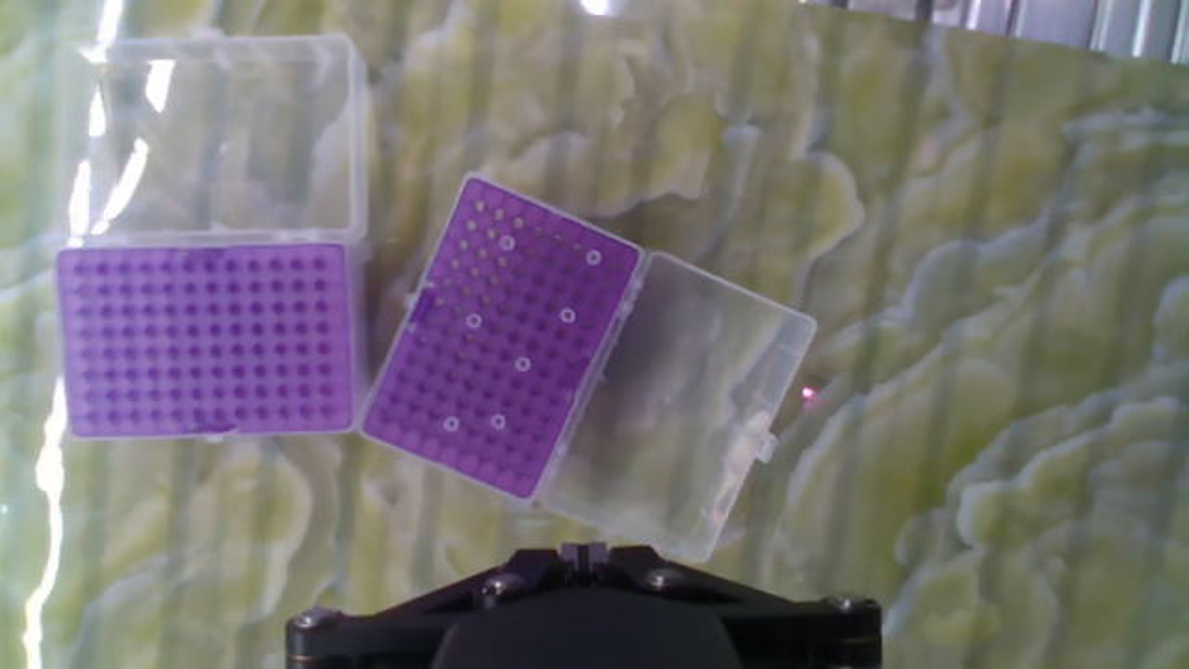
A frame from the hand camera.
Could you tell me how long the purple rack at pixel (526, 279) is in the real world in centimetres? Just the number.
12.0
Test: the purple rack at pixel (526, 279) width greater than 20 cm?
nope
